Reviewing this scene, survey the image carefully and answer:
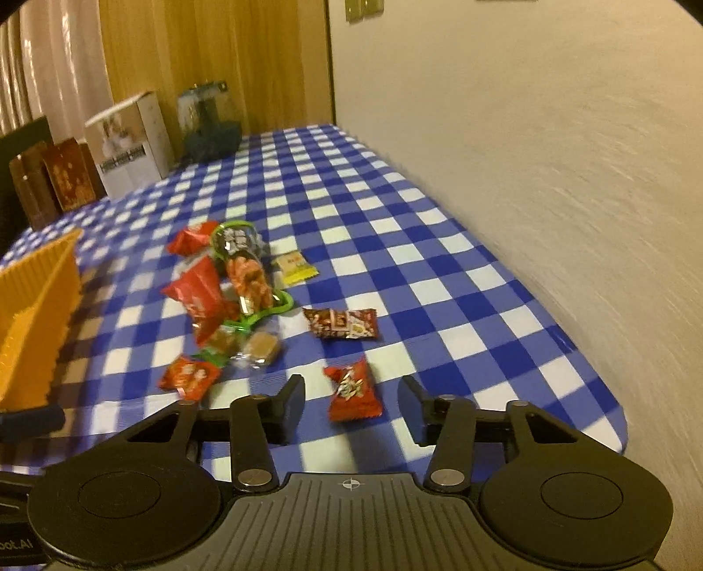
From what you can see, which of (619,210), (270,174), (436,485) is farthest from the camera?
(270,174)

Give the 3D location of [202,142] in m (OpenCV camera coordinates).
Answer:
(-0.291, -0.319, 0.547)

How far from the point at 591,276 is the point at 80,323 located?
47.1cm

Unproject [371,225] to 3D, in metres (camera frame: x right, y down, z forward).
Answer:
(0.024, -0.085, 0.348)

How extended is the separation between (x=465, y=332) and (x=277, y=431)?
6.89 inches

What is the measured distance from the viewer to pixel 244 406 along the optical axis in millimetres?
89

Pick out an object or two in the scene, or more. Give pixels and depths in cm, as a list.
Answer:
- small red snack packet (354, 391): 18.7 cm
- checkered bench (396, 246): 31.5 cm

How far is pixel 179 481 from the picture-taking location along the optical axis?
5.1 cm

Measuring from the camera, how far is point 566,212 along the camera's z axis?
195 mm

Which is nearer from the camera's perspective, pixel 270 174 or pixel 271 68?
pixel 270 174

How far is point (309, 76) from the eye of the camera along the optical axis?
61.8 centimetres

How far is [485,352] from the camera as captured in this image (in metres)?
0.215

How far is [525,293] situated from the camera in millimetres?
253

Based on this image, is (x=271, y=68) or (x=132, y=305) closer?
(x=132, y=305)

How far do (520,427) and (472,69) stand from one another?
11.95 inches

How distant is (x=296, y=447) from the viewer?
176 mm

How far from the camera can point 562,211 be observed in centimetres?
19.8

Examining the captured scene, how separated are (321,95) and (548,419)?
0.792 m
